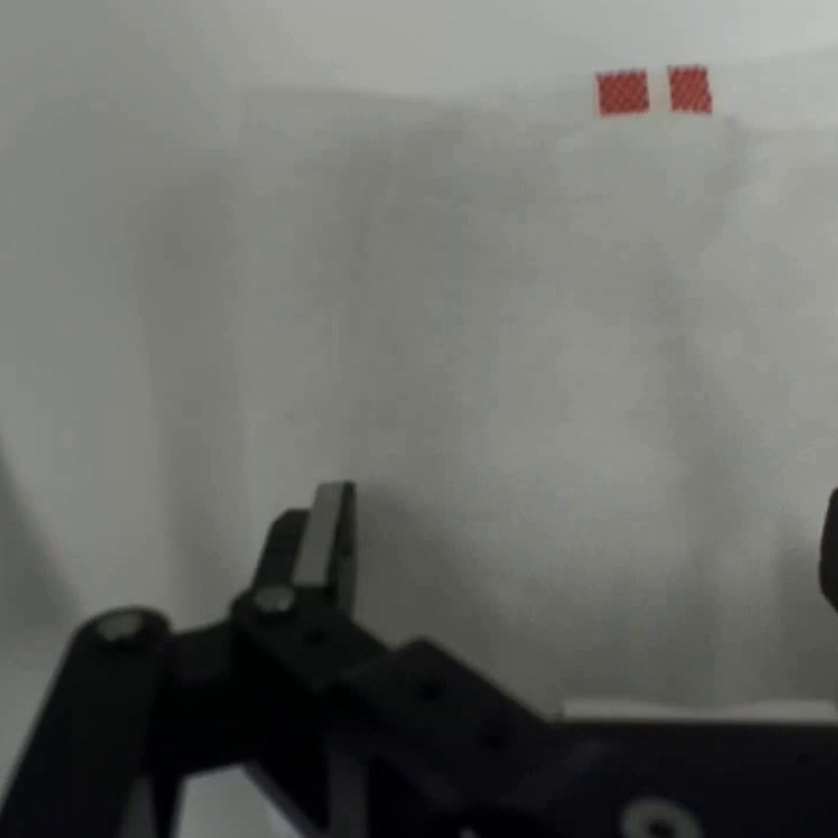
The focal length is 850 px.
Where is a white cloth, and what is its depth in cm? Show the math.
Location: (613, 329)
Endpoints: (648, 700), (683, 117)
Apparent size = √((683 - 648)² + (700 - 117)²) = 584 px
Physical size ≈ 12.2 cm
Depth = focal length · physical size / apparent size = 850 · 12.2 / 584 = 17.8 cm
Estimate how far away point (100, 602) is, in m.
0.18
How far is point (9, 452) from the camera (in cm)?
17.7
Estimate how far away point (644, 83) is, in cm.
18.7
